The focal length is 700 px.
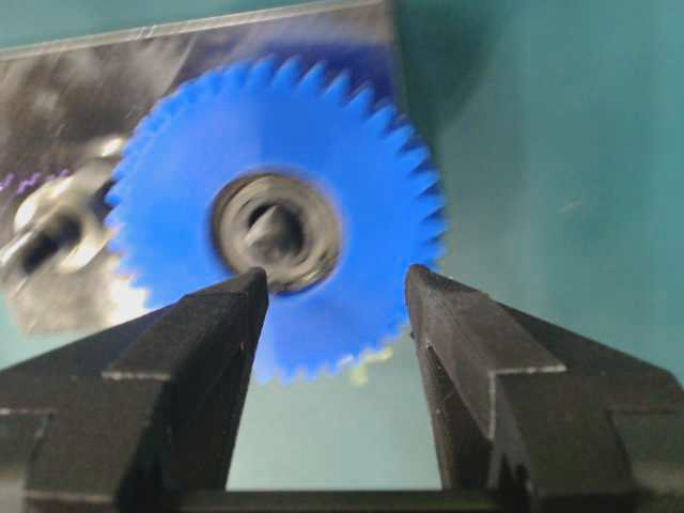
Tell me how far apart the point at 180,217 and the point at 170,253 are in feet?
0.034

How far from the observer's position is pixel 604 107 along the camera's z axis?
0.735ft

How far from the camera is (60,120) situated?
0.717 feet

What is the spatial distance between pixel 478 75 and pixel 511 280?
0.251ft

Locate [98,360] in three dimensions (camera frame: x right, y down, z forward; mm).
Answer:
(-32, 13, 92)

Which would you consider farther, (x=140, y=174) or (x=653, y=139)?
(x=653, y=139)

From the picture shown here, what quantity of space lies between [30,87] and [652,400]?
7.89 inches

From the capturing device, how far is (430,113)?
22.9 centimetres

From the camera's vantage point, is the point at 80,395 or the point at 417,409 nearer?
the point at 80,395

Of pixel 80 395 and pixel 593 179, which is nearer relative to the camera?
pixel 80 395

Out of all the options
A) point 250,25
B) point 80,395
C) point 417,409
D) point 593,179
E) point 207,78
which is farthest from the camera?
point 417,409

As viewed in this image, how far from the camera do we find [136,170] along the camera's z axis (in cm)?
17.6

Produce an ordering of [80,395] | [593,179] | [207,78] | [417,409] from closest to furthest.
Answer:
[80,395], [207,78], [593,179], [417,409]

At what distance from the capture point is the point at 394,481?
1.007 ft

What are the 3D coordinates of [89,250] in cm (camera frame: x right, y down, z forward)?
(-7.5, -0.5, 21.0)

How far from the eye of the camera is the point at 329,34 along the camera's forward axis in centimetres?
20.3

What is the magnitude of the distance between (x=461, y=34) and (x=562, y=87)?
0.121 ft

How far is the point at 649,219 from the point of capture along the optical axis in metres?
0.240

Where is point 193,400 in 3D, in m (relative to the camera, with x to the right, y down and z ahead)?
(-0.020, 0.019, 0.099)

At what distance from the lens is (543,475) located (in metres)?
0.079

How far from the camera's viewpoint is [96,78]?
212 millimetres

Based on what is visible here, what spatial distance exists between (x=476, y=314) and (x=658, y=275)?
0.533ft
